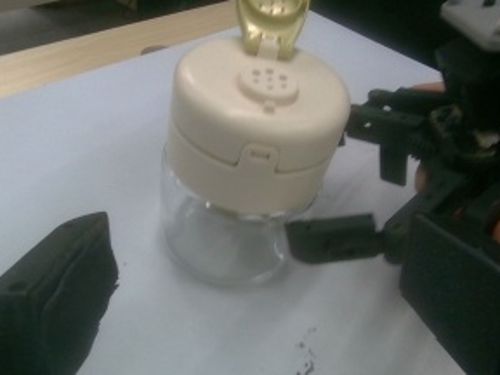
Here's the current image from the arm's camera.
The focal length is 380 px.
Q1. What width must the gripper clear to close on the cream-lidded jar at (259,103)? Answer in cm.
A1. about 7.1 cm

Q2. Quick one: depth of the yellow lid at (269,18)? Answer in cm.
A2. about 15.9 cm

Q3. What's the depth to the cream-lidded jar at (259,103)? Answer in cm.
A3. about 14.4 cm

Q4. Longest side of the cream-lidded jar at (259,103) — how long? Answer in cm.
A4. about 12.8 cm

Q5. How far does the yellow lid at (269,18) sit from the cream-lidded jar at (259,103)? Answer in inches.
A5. about 1.7 in

